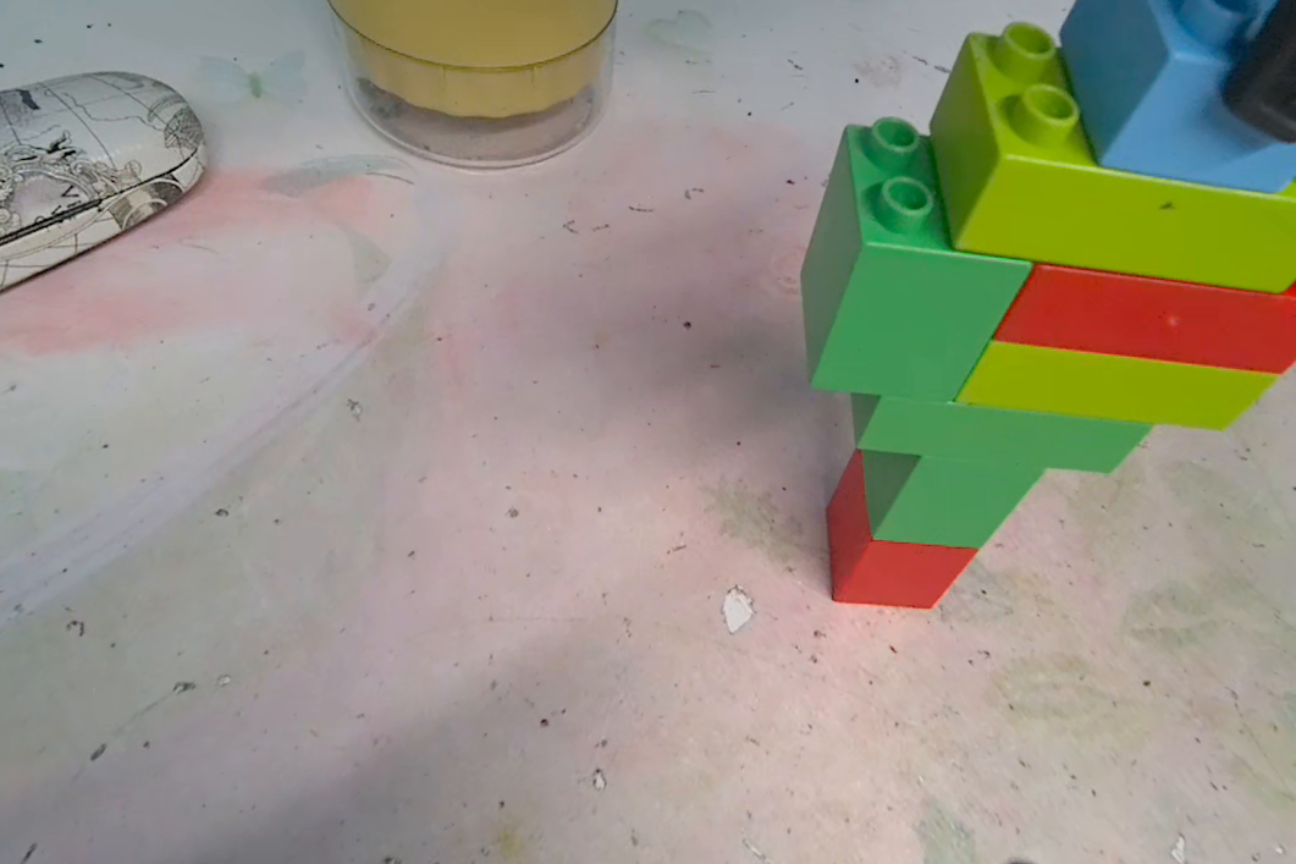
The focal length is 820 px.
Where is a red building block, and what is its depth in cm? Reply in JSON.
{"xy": [886, 571], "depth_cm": 23.7}
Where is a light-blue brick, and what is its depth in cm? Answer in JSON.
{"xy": [1170, 6], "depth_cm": 11.0}
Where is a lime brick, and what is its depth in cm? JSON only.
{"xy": [1040, 204], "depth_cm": 12.6}
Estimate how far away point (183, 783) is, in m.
0.201
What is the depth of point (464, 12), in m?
0.277
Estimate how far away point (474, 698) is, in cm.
22.2
